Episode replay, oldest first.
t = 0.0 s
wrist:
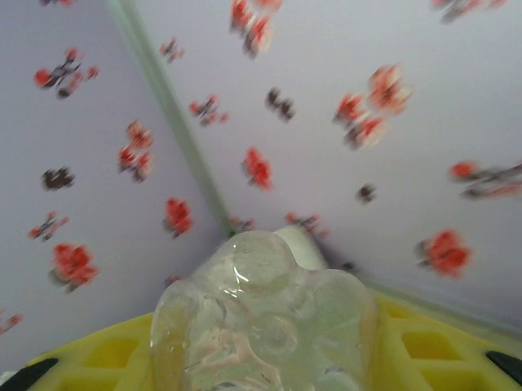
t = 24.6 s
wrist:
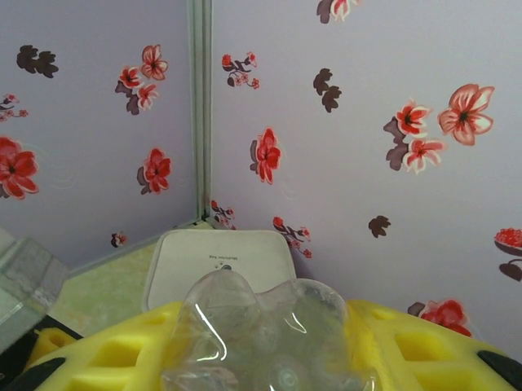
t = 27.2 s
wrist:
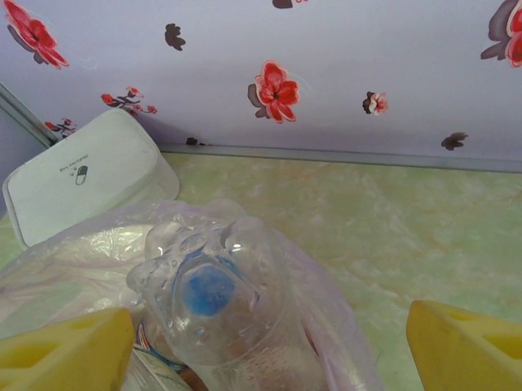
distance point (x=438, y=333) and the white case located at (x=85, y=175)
around 574 mm
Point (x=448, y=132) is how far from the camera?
around 492 mm
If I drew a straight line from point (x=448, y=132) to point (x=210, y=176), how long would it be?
around 407 mm
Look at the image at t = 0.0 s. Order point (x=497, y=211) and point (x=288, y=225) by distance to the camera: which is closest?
point (x=497, y=211)
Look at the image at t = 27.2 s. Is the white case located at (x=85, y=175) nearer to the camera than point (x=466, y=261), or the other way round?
point (x=466, y=261)
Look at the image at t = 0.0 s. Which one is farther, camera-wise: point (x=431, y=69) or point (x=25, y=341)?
point (x=25, y=341)
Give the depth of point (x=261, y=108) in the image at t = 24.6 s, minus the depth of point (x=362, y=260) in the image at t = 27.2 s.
168 mm
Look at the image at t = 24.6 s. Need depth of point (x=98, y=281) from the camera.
around 634 mm
